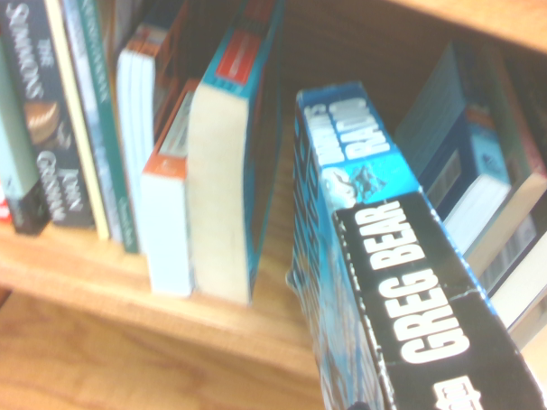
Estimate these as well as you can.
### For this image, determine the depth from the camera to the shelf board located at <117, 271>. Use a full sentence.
The z-distance from the camera to the shelf board located at <117, 271> is 33.2cm.

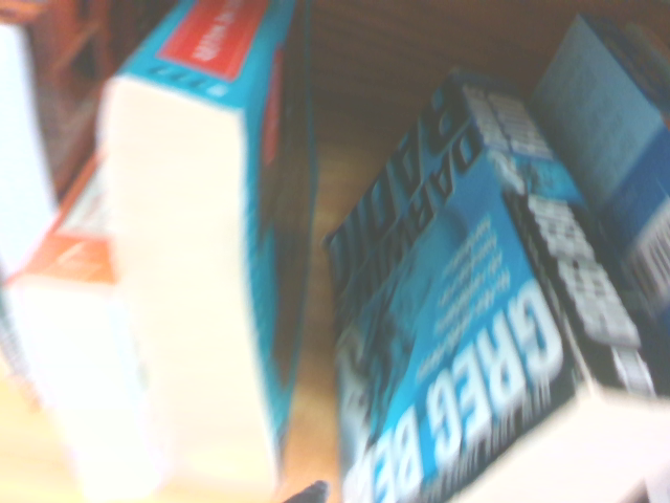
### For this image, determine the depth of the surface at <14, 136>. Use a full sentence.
The z-distance from the camera to the surface at <14, 136> is 14.8cm.

